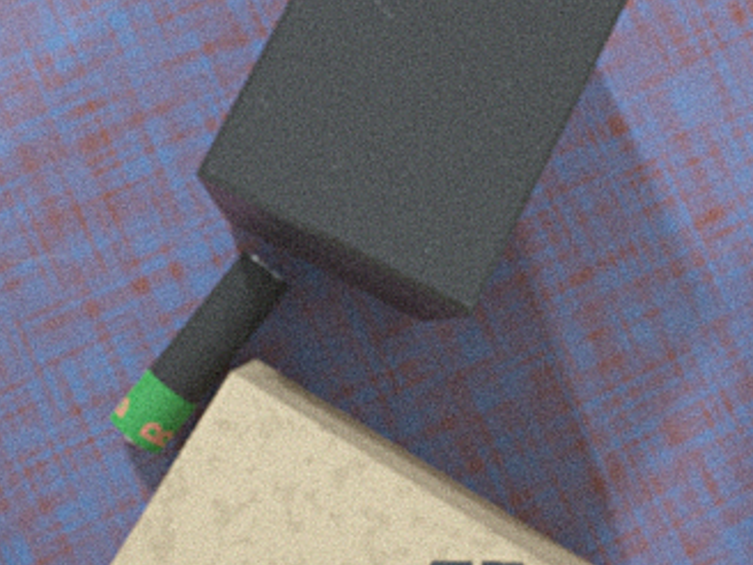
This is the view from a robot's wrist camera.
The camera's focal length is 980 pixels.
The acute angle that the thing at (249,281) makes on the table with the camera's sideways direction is 52 deg.
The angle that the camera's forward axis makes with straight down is 5 deg.
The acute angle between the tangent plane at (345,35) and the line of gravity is 90 deg.
